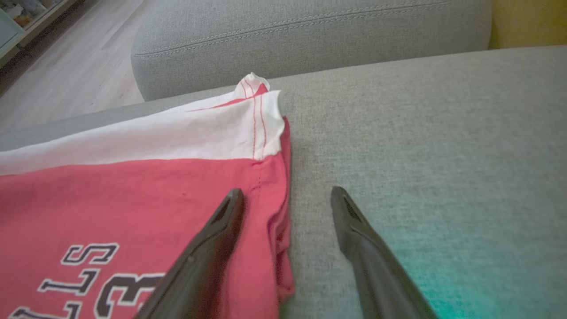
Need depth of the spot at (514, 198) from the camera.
Maybe 8.5 cm.

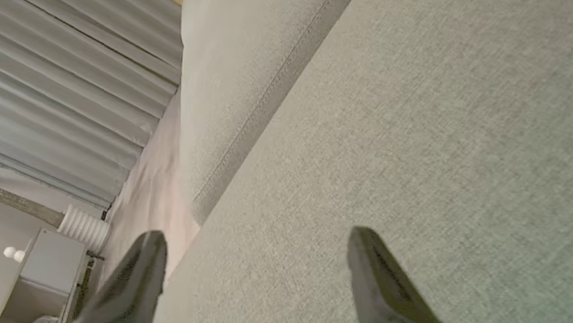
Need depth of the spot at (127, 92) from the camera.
Maybe 366.3 cm.

